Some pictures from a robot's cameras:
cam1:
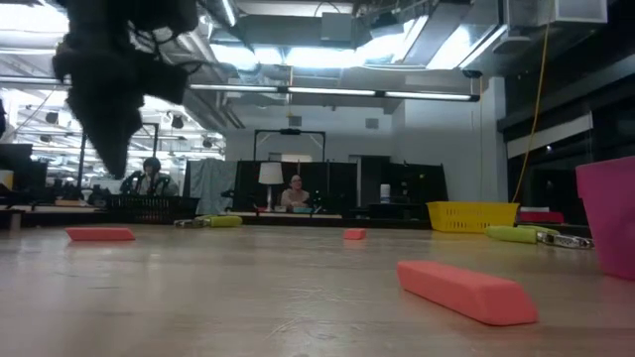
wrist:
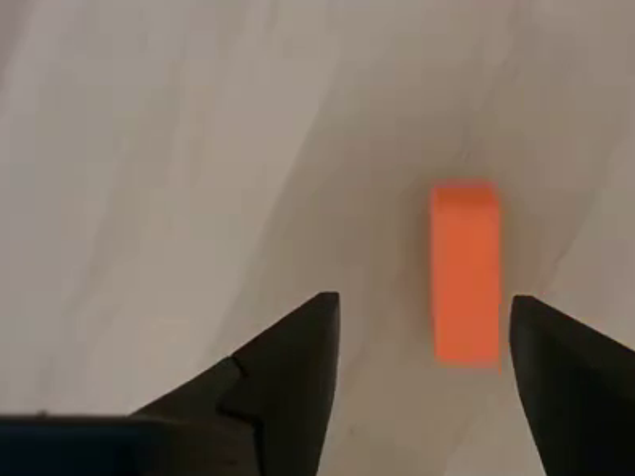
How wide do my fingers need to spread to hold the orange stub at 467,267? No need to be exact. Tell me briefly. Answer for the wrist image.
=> I'd say 2 centimeters.
